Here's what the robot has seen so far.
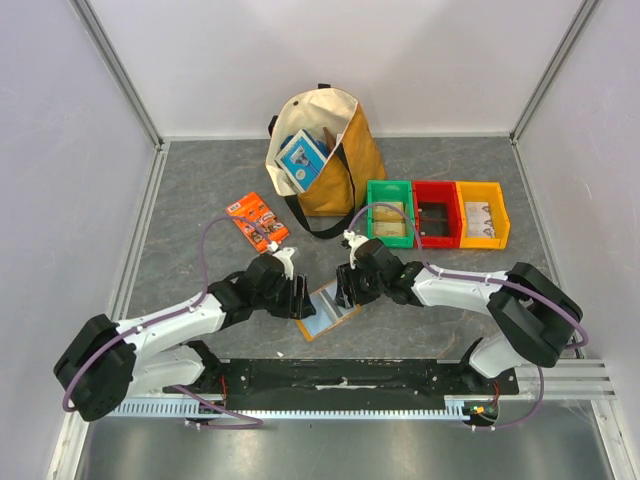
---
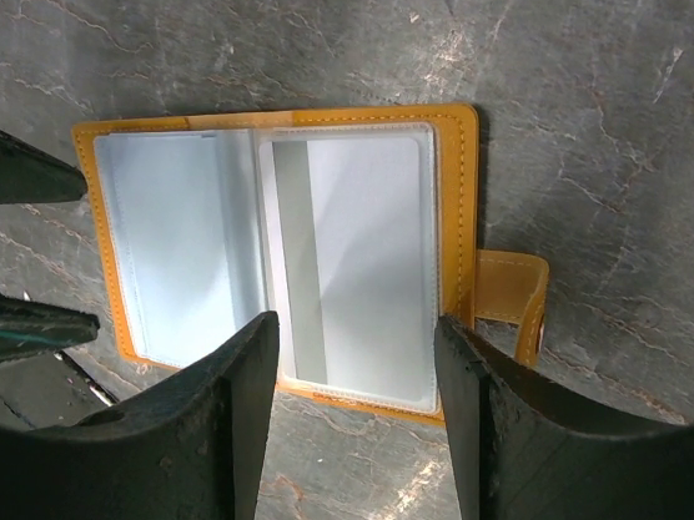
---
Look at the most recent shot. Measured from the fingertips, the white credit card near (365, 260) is 21 mm away.
